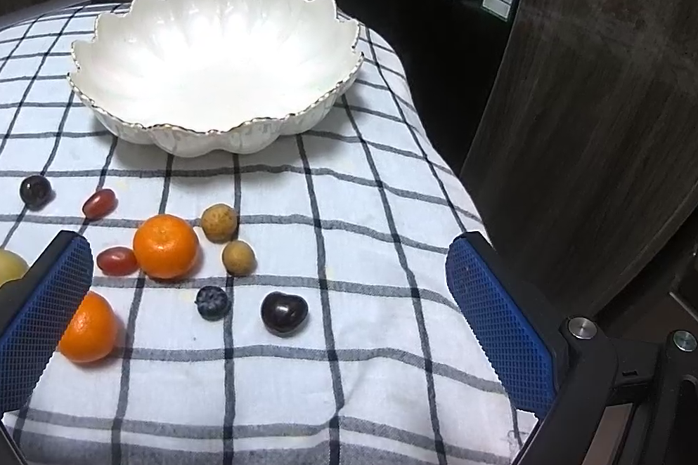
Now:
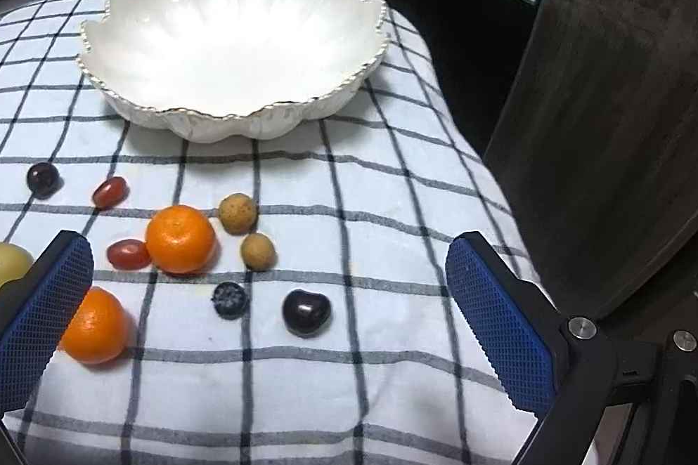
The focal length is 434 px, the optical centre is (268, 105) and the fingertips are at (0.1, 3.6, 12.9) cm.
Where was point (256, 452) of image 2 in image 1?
[238, 444]
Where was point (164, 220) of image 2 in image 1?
[150, 229]
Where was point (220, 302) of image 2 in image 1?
[203, 304]
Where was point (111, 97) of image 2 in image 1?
[100, 114]
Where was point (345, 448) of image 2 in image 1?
[322, 439]
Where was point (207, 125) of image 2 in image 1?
[191, 140]
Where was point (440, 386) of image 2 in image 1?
[412, 381]
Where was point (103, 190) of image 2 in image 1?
[93, 202]
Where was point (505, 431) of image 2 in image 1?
[478, 423]
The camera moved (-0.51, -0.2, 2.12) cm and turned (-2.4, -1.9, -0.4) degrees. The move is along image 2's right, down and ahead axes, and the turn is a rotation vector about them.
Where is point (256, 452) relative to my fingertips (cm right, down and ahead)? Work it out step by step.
In image 1: (238, 444)
Lens distortion: too large to triangulate
Depth by eye ~ 17.4 cm
Right of the camera ~ -0.6 cm
Down from the camera ~ 18.3 cm
Offset = (right, down, depth) - fingertips = (-0.6, 18.3, 17.4) - (0.1, 3.6, 12.9) = (-0.7, 14.7, 4.5) cm
If I closed now, would that point be between the fingertips? no
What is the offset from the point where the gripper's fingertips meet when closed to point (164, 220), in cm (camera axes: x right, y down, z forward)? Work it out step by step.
In image 1: (150, 229)
Lens distortion: too large to triangulate
Depth by eye ~ 26.1 cm
Right of the camera ~ -6.5 cm
Down from the camera ~ 7.3 cm
Offset = (right, down, depth) - fingertips = (-6.5, 7.3, 26.1) - (0.1, 3.6, 12.9) = (-6.6, 3.7, 13.2) cm
If I closed now, would that point be between the fingertips? no
